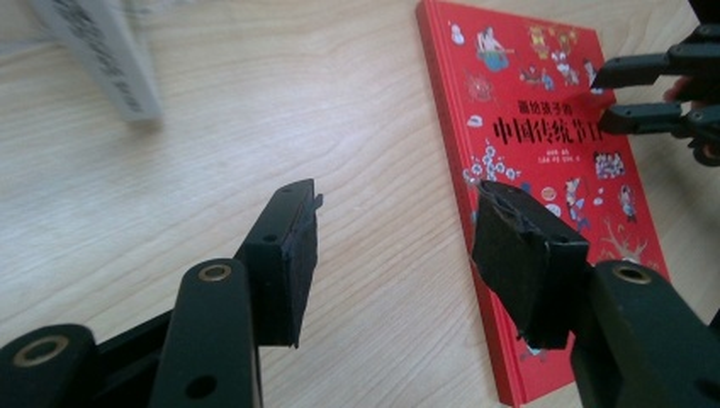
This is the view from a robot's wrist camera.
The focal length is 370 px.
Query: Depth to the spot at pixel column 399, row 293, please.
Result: about 19.2 cm
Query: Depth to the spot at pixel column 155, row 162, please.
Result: about 15.8 cm
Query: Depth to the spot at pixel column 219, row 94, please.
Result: about 17.6 cm
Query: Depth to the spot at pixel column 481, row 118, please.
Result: about 22.8 cm
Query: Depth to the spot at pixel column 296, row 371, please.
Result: about 16.3 cm
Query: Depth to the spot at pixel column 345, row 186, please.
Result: about 19.2 cm
